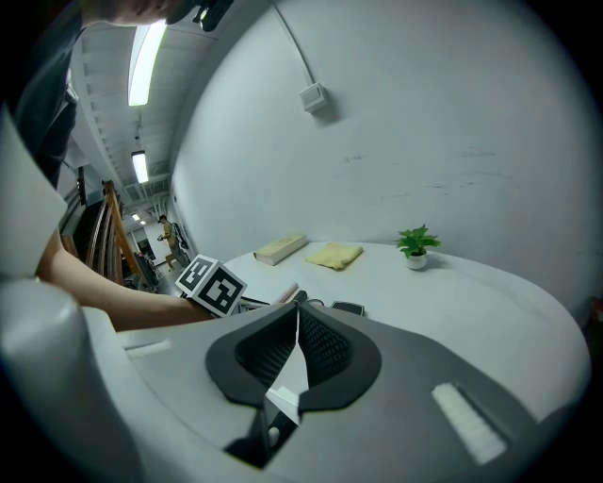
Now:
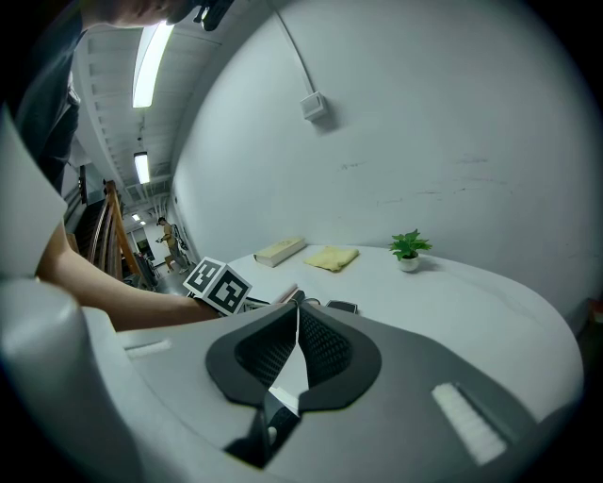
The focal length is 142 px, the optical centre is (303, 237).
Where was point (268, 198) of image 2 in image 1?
[268, 194]
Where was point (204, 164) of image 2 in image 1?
[203, 161]
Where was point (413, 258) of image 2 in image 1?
[421, 256]
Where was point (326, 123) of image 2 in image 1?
[327, 114]
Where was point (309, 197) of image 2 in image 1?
[310, 192]
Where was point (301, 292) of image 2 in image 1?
[303, 293]
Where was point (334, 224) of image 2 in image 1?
[337, 221]
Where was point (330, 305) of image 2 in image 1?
[334, 306]
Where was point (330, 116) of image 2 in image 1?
[331, 108]
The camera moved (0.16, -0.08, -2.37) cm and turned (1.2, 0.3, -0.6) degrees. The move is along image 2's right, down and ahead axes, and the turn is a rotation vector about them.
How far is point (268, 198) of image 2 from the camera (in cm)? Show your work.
In image 1: (268, 194)
Lens distortion: small
Corrected for the turn = (268, 194) rotated by (-1.2, -0.3, 0.6) degrees = (268, 197)
Shift in y = 197 − 198 = -1 px, too small to triangulate
Depth ≈ 78.7 cm
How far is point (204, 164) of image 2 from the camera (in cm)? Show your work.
In image 1: (203, 161)
Lens distortion: too large to triangulate
Depth ≈ 114.4 cm
